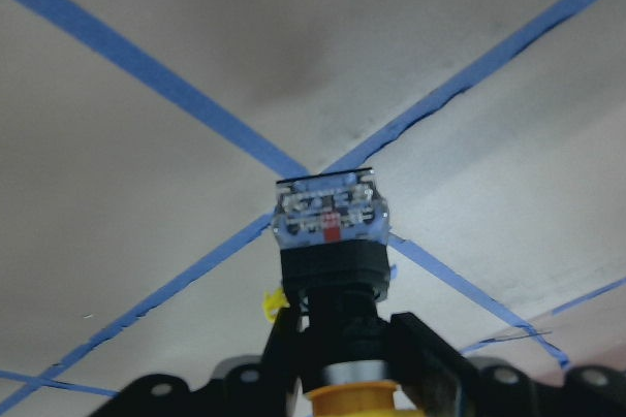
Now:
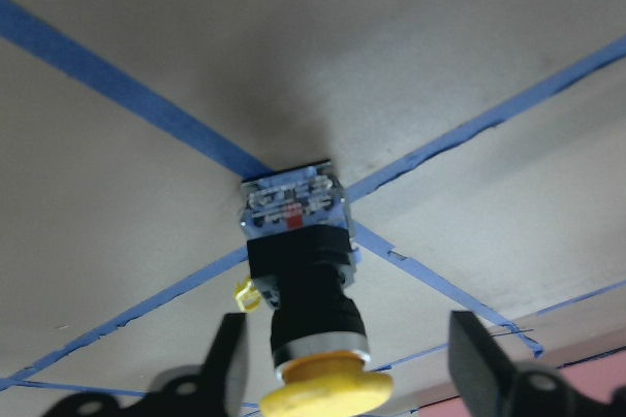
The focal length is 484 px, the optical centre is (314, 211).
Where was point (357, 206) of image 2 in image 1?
hidden
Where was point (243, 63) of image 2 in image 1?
[232, 34]
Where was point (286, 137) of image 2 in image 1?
[276, 107]
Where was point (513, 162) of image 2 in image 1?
[490, 132]
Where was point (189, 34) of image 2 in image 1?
[186, 8]
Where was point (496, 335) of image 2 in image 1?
[512, 339]
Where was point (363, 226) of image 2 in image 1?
hidden
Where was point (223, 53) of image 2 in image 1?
[215, 25]
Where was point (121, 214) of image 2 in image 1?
[137, 188]
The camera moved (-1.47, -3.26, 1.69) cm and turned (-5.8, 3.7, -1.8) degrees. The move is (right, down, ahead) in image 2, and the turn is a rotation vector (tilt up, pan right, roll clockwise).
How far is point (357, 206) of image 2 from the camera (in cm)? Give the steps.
Same point in image 1: hidden, so can't triangulate
Estimated depth ≈ 19.5 cm
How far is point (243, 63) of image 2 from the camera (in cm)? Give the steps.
Same point in image 1: (232, 34)
Lens distortion: small
Corrected for the turn = (232, 34) rotated by (5.8, -3.7, 1.8) degrees = (202, -30)
Disparity in y = -30 − 63 = -93 px
Pixels from centre = -30 − 211 = -241 px
Depth = (focal length × move down − pixels from centre × move ahead) ÷ disparity = (484 × (-3.26) − (-241) × 1.69) ÷ (-93) = (-1577.84 − (-407.29)) ÷ (-93) = -1170.55 ÷ (-93) = 12.6 cm
